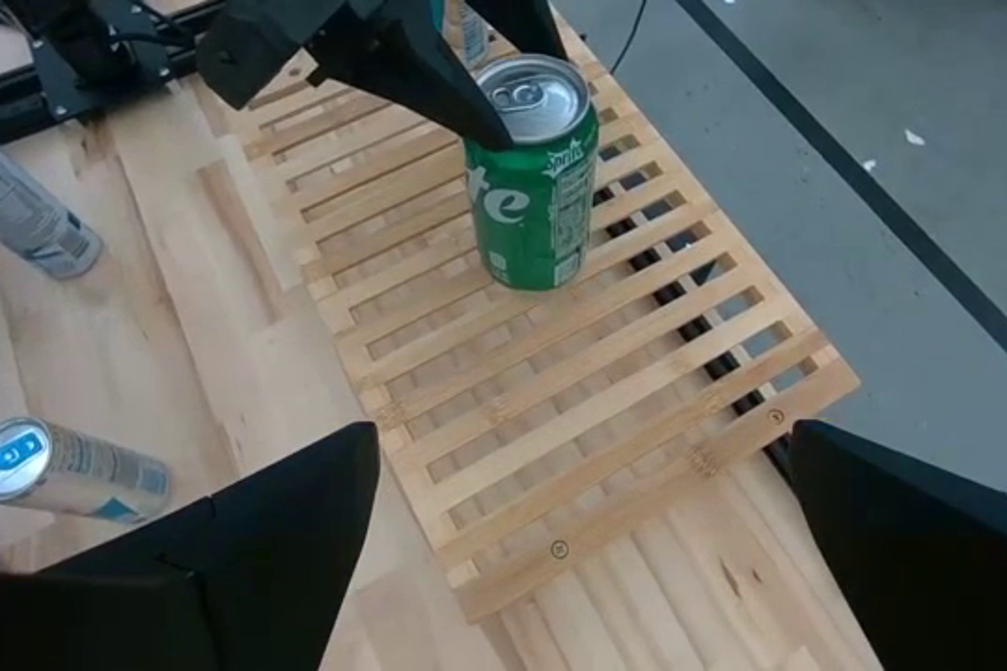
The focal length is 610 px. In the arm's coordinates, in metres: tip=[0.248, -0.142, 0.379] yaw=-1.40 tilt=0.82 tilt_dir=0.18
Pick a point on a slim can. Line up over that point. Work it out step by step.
Slim can: at (40, 466)
Going straight down, the gripper lands at: (562, 569)
Offset right in the image ~ -0.311 m
Offset up in the image ~ 0.060 m
Image right, in the arm's axes = (cos(yaw), sin(yaw)) = (cos(-1.40), sin(-1.40)) = (0.170, -0.985)
Image up, in the arm's axes = (-sin(yaw), cos(yaw)) = (0.985, 0.170)
Move = offset right * image right + offset up * image up = -0.311 * (0.170, -0.985) + 0.060 * (0.985, 0.170) = (0.006, 0.317) m
New position = tip + move = (0.248, -0.142) + (0.006, 0.317) = (0.254, 0.175) m
Length of the move = sqrt(0.006**2 + 0.317**2) = 0.317 m
Lined up to begin with (within 0.02 m)? 0.317 >= 0.02, so no
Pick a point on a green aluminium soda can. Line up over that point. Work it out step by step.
Green aluminium soda can: at (528, 179)
Going straight down, the gripper lands at: (562, 569)
Offset right in the image ~ -0.015 m
Offset up in the image ~ 0.151 m
Image right, in the arm's axes = (cos(yaw), sin(yaw)) = (cos(-1.40), sin(-1.40)) = (0.170, -0.985)
Image up, in the arm's axes = (-sin(yaw), cos(yaw)) = (0.985, 0.170)
Move = offset right * image right + offset up * image up = -0.015 * (0.170, -0.985) + 0.151 * (0.985, 0.170) = (0.146, 0.040) m
New position = tip + move = (0.248, -0.142) + (0.146, 0.040) = (0.394, -0.102) m
Length of the move = sqrt(0.146**2 + 0.040**2) = 0.151 m
Lined up to begin with (within 0.02 m)? 0.151 >= 0.02, so no
